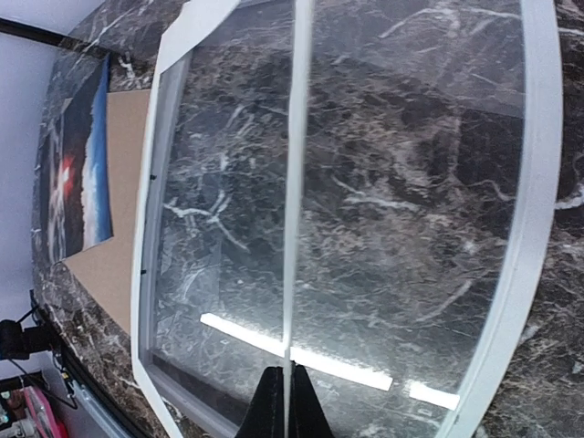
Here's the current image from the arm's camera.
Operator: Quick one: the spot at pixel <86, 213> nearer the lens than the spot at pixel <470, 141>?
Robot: no
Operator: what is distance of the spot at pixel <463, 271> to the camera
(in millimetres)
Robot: 161 millimeters
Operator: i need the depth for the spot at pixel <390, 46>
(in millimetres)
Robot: 181 millimeters
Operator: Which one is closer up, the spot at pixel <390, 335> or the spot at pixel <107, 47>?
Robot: the spot at pixel <390, 335>
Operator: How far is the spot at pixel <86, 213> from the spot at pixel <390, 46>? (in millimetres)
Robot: 450 millimeters
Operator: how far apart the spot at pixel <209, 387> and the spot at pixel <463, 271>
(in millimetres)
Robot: 249 millimeters
